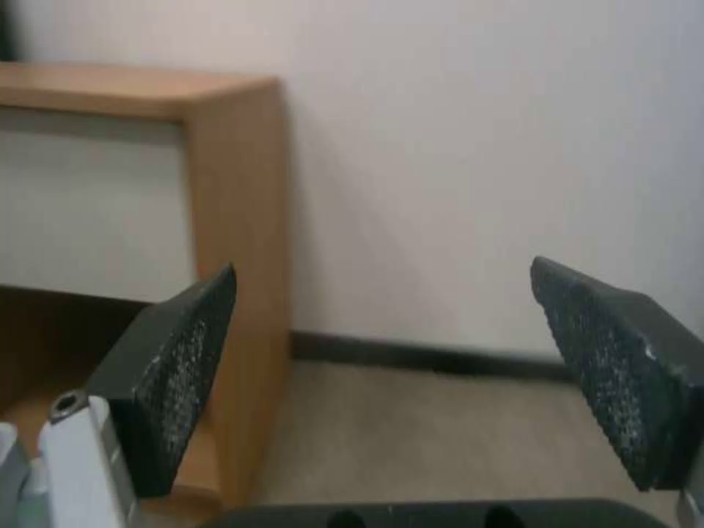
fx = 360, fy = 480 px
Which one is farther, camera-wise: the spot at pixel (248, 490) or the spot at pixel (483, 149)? The spot at pixel (483, 149)
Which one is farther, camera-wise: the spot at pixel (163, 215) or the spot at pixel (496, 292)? The spot at pixel (496, 292)
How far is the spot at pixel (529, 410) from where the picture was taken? 74.1 centimetres
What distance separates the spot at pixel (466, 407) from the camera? 73.6 centimetres
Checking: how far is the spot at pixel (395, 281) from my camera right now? 76.9 centimetres
